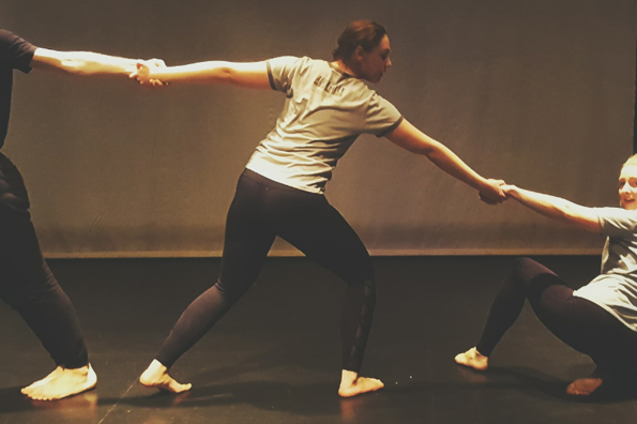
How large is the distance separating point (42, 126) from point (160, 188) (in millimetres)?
842

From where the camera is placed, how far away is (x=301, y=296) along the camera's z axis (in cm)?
475

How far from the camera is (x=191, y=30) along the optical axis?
563 centimetres

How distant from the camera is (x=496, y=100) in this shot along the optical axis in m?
5.68

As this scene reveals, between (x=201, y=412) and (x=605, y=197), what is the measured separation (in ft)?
11.8

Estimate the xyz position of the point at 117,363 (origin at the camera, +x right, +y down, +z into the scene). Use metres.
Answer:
(-0.80, 0.60, 3.59)

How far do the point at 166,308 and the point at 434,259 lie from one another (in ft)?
6.37

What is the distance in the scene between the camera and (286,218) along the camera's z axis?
116 inches

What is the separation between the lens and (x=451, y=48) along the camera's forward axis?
564 centimetres

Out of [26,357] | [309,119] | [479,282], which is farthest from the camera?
[479,282]

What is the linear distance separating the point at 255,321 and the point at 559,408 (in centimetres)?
164

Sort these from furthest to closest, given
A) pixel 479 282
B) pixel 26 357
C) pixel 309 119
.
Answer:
pixel 479 282
pixel 26 357
pixel 309 119

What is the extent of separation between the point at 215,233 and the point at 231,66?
116 inches

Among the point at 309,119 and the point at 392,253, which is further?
the point at 392,253

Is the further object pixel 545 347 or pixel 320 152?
pixel 545 347

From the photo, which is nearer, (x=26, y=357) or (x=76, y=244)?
(x=26, y=357)

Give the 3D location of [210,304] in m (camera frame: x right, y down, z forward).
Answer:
(-0.37, 0.32, 3.09)

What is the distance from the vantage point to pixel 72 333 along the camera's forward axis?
10.4 ft

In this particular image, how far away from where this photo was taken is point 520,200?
312 cm

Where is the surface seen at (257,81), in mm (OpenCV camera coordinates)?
(-203, -433, 2999)

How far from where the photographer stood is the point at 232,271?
3.04 m

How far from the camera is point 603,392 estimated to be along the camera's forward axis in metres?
3.17

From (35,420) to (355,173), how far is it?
3180 mm
